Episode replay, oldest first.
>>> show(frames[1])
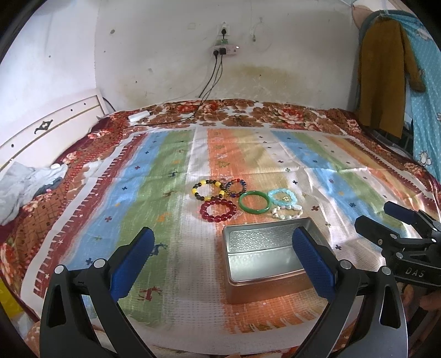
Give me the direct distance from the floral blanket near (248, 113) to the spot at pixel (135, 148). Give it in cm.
About 70.5 centimeters.
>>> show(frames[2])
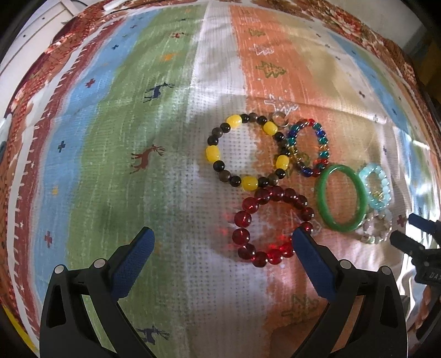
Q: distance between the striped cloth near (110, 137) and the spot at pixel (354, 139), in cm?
Estimated: 29.4 centimeters.
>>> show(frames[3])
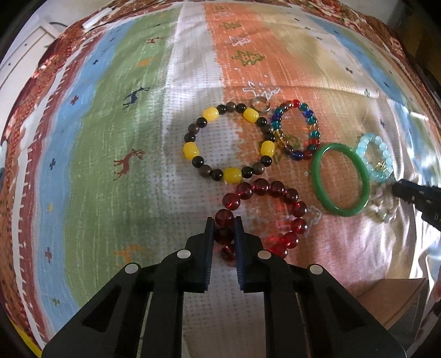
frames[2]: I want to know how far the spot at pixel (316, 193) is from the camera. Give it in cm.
Depth: 14.8 centimeters.
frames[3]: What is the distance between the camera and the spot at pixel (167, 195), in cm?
12.7 centimeters, roughly.
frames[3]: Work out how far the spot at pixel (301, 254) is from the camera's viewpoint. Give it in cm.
The camera is 11.7 centimeters from the spot at pixel (301, 254).
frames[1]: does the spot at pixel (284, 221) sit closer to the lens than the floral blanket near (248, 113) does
yep
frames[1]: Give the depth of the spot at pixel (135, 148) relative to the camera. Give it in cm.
Looks like 62.0 centimeters.
